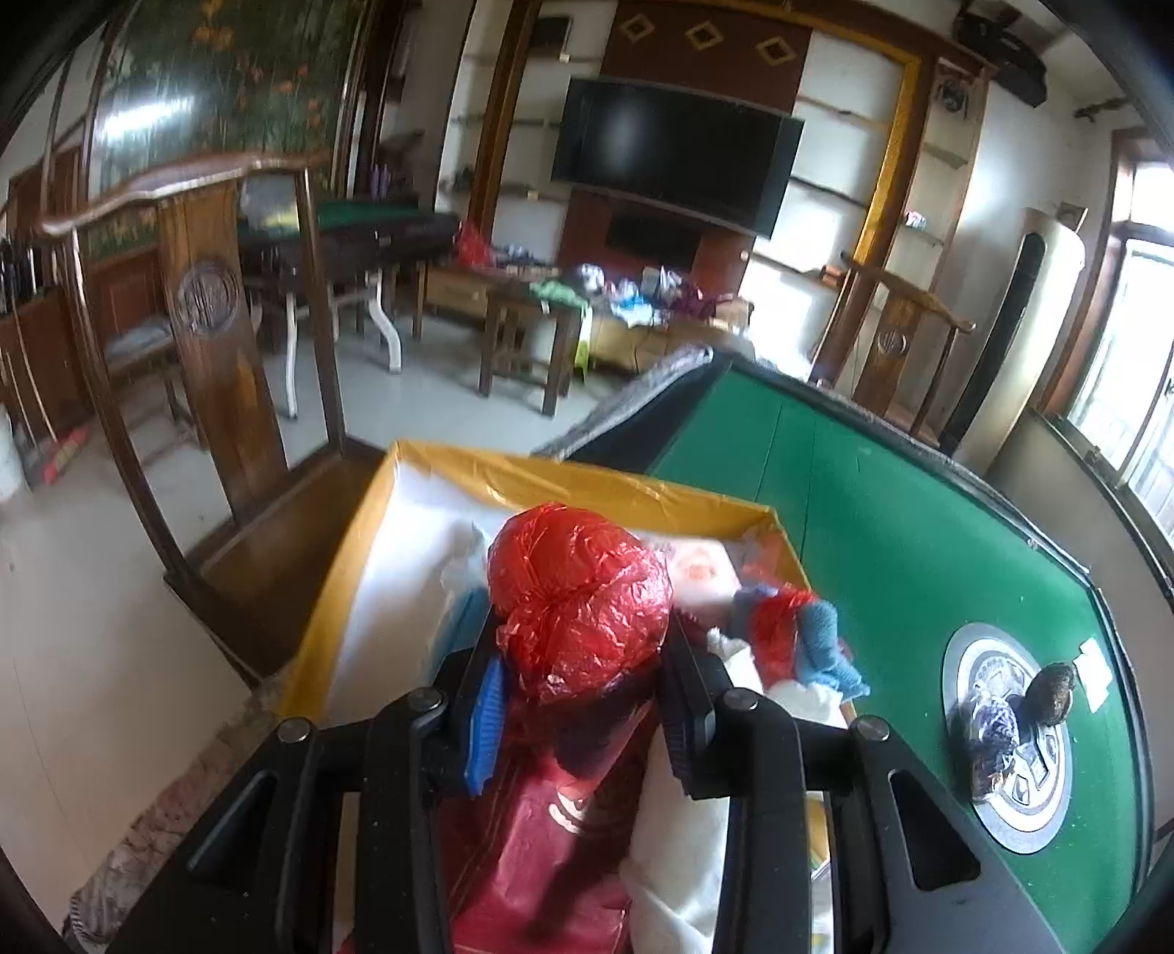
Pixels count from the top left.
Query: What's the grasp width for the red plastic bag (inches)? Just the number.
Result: 1.7
